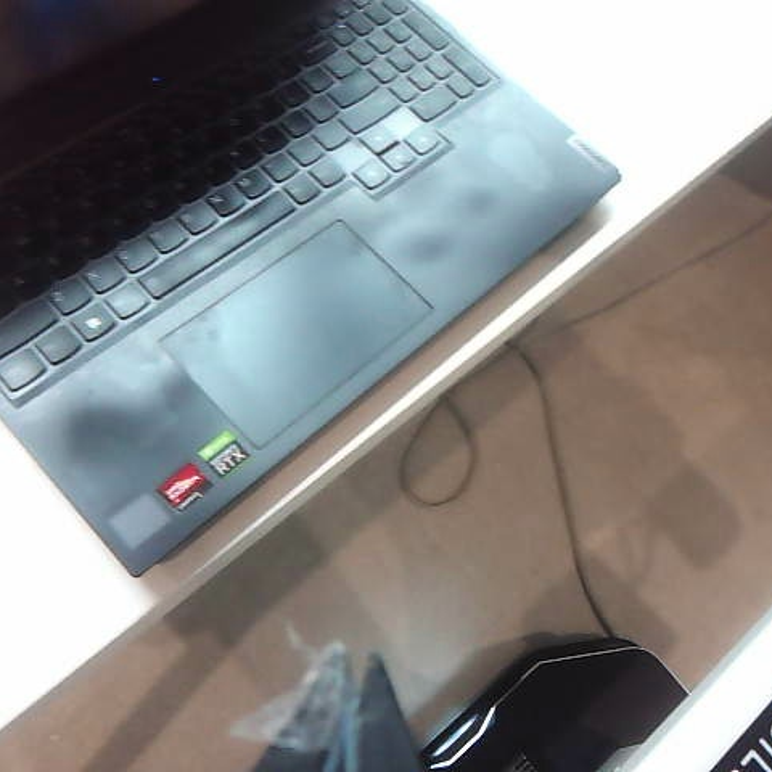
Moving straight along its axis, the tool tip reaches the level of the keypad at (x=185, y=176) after 13.5 inches.
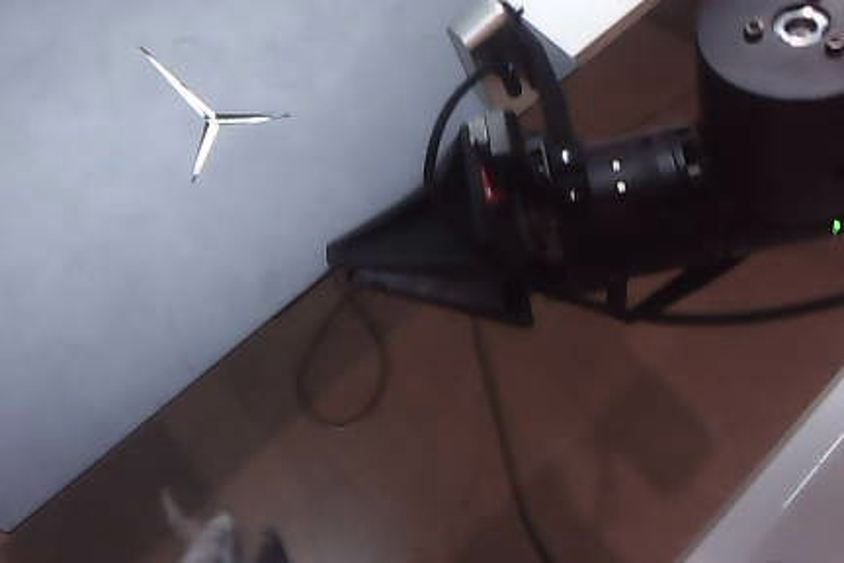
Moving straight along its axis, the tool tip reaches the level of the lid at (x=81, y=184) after 11.7 inches.
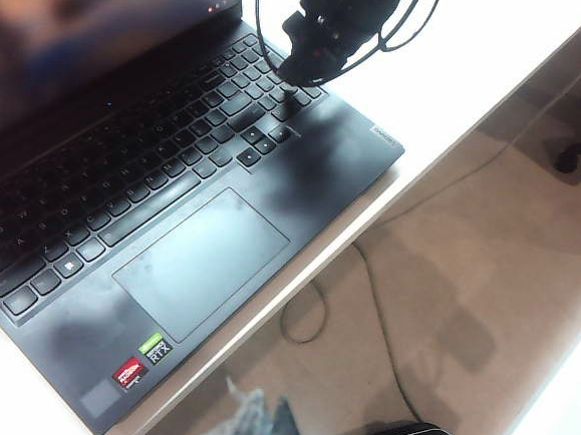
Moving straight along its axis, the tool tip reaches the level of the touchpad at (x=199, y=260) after 9.6 inches.
